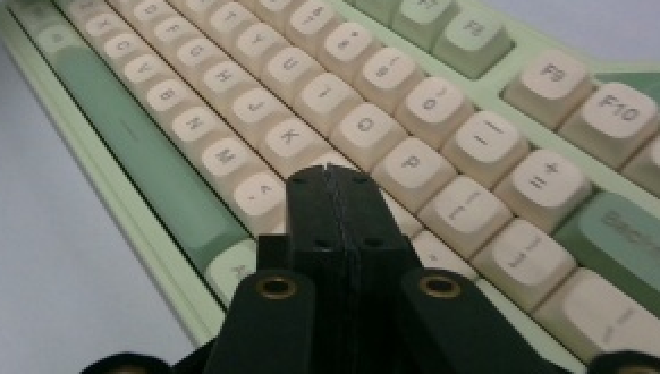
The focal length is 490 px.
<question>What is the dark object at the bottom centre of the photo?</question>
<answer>It is a robot-style gripper with its jaws closed together.</answer>
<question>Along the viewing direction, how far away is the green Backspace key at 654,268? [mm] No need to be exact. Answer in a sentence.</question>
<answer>The green Backspace key at 654,268 has a depth from the camera of 117 mm.</answer>
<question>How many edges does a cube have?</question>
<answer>A cube has twelve edges.</answer>
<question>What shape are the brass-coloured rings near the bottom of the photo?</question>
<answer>The brass-coloured rings are round.</answer>
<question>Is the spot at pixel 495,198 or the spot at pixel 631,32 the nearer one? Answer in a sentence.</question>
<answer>Out of the spot at pixel 495,198 and the spot at pixel 631,32, closest to the camera is the spot at pixel 495,198.</answer>
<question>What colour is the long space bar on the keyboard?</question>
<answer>The space bar is green.</answer>
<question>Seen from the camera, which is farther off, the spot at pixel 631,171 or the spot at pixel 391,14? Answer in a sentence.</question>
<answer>When the spot at pixel 631,171 and the spot at pixel 391,14 are compared by camera distance, the farther is the spot at pixel 391,14.</answer>
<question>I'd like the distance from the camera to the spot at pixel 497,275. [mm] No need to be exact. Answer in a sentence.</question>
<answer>In camera coordinates, the spot at pixel 497,275 has a depth of 125 mm.</answer>
